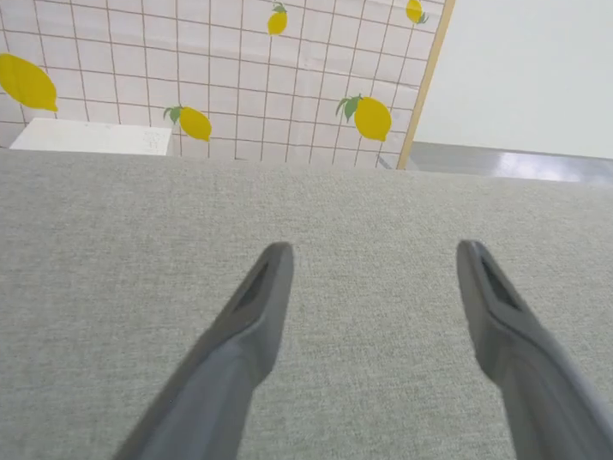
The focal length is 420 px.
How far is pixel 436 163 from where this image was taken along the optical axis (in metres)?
1.12

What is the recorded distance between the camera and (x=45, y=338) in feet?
0.55

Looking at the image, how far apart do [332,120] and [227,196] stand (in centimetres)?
59.5

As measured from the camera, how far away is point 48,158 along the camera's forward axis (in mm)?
277

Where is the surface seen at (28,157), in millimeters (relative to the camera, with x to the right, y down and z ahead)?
(-171, -45, 276)

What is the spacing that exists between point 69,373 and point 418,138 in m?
1.04

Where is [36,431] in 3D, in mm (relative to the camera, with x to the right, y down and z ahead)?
(-84, 63, 139)

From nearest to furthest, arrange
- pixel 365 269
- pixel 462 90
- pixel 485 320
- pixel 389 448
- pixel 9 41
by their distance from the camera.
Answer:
pixel 485 320 < pixel 389 448 < pixel 365 269 < pixel 9 41 < pixel 462 90

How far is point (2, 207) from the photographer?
0.23 m

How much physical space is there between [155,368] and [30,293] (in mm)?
66

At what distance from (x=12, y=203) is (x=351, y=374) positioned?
0.20m

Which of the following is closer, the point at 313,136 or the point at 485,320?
the point at 485,320

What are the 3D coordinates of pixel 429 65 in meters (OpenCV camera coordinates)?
(0.235, -0.316, 0.775)

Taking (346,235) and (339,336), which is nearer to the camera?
(339,336)

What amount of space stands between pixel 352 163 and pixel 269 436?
779 mm

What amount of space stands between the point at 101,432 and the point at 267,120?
0.72 meters

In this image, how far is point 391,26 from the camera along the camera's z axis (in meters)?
0.72

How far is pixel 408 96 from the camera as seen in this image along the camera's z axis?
0.81 metres

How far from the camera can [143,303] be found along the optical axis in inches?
7.30

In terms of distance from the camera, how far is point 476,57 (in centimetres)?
95.7

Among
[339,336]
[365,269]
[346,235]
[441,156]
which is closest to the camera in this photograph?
[339,336]

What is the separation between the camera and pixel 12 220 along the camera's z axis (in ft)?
0.73

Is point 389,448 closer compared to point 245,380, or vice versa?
point 245,380
